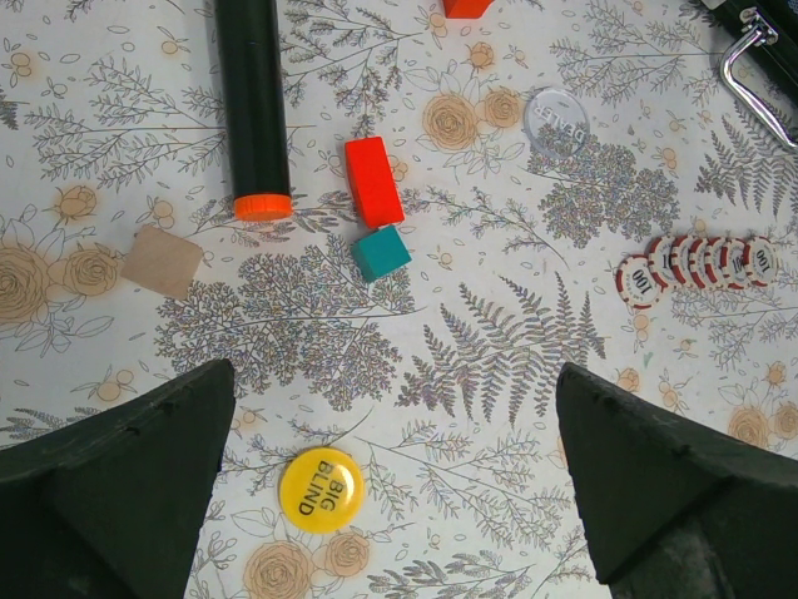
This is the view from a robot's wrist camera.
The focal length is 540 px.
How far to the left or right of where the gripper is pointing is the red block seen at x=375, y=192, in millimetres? Left: 12 mm.
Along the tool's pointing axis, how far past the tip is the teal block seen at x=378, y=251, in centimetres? 14.7 cm.
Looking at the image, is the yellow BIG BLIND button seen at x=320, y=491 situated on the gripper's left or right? Left.
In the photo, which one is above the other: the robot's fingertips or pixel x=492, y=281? Pixel x=492, y=281.
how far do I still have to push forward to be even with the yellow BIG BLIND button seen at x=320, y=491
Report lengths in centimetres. 3.8 cm.
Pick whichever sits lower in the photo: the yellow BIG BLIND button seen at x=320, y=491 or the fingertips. The yellow BIG BLIND button seen at x=320, y=491.
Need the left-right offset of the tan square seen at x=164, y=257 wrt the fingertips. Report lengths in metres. Left: 0.129 m.
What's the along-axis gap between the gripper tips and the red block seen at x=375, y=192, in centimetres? 18.1 cm.
